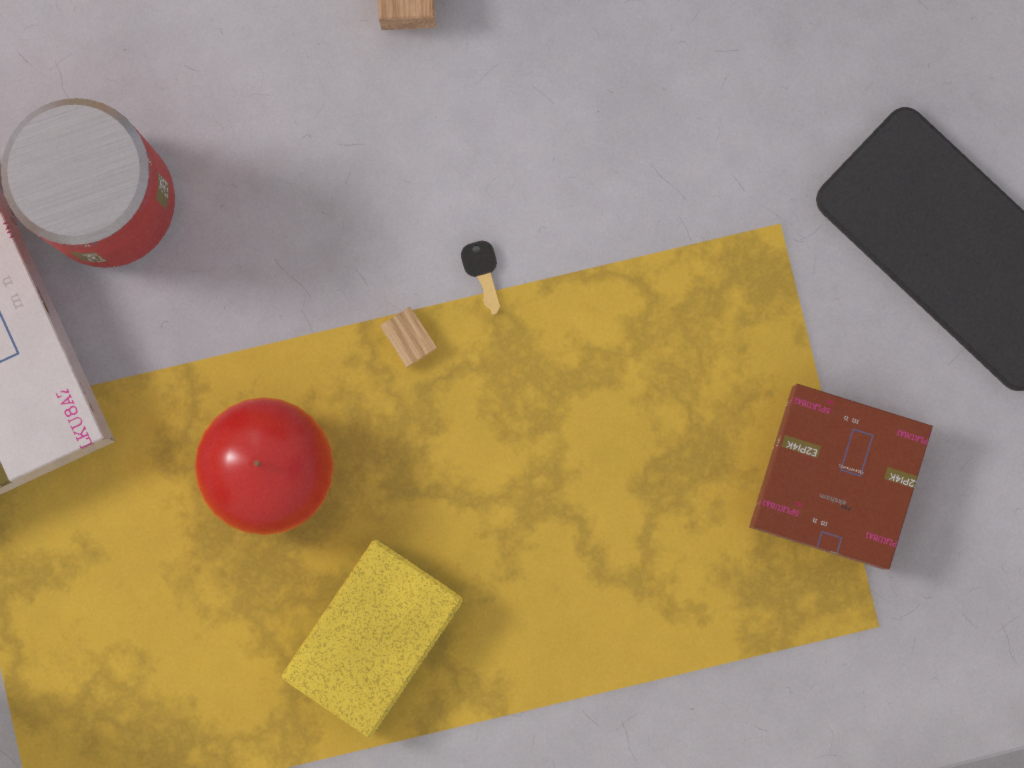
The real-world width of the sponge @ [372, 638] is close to 6 centimeters.
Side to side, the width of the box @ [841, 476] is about 8 centimeters.
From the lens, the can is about 131 centimeters away.
